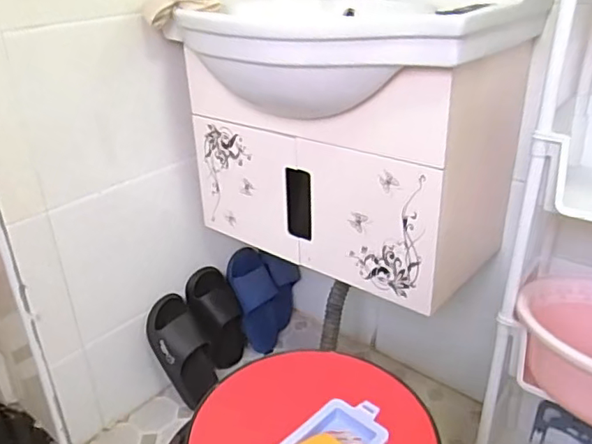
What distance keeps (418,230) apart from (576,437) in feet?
1.791

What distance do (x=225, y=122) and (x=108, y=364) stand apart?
1.806 feet

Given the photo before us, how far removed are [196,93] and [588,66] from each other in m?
0.646

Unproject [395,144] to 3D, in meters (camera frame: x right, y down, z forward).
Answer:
(0.143, -0.112, 0.796)

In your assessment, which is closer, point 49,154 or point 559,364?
point 559,364

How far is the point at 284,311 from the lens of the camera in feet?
4.691

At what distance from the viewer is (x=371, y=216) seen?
34.44 inches

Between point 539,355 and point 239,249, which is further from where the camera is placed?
point 239,249

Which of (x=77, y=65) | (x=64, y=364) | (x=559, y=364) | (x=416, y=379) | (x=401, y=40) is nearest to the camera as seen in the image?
(x=401, y=40)

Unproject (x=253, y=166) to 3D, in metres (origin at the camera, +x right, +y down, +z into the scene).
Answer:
(-0.079, -0.102, 1.012)

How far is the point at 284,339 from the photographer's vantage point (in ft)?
4.678

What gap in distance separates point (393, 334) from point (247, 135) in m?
0.623

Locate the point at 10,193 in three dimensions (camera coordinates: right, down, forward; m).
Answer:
(-0.470, -0.047, 0.903)

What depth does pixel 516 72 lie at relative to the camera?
2.809ft

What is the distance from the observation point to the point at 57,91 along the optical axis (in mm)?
903

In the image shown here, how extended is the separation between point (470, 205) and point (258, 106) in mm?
382

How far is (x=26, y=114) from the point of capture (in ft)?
2.902

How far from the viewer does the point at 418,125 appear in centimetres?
76.2

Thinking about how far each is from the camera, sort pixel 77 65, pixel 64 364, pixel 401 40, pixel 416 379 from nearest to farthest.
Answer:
pixel 401 40
pixel 77 65
pixel 64 364
pixel 416 379

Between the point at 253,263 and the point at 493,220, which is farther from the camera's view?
the point at 253,263

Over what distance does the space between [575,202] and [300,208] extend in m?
0.443

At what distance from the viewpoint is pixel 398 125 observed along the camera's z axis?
2.559 feet

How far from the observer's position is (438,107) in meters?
0.733
